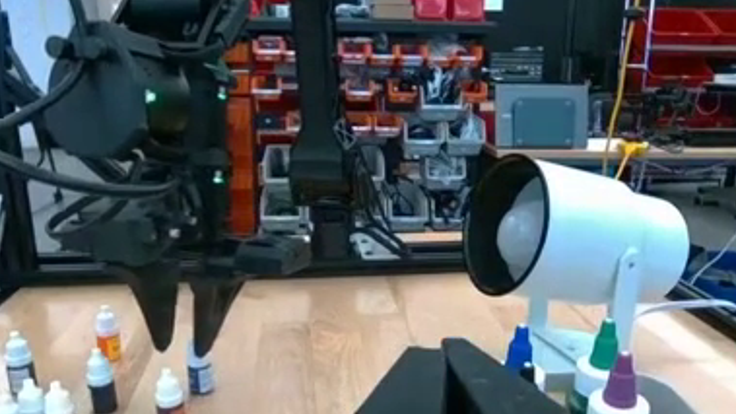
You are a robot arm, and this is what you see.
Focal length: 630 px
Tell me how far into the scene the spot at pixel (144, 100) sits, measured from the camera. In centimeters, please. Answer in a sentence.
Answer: The distance between the lens and the spot at pixel (144, 100) is 37.8 cm.
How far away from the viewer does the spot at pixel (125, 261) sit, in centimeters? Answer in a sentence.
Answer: Relative to the camera, the spot at pixel (125, 261) sits at a depth of 41.1 cm.
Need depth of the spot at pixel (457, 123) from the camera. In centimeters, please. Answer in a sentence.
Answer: From the lens, the spot at pixel (457, 123) is about 235.3 cm away.
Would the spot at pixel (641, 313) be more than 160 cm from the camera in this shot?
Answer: No
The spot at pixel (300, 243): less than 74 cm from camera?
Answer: Yes
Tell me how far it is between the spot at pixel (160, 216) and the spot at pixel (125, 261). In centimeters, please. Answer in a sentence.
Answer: The distance from the spot at pixel (160, 216) to the spot at pixel (125, 261) is 4.5 cm.
